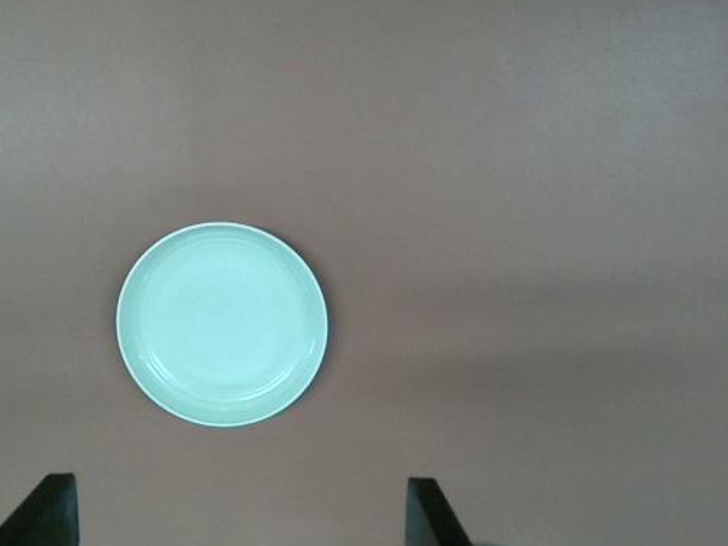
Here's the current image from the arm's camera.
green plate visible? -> Yes
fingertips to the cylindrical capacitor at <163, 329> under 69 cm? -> No cylindrical capacitor in view, so I can't say.
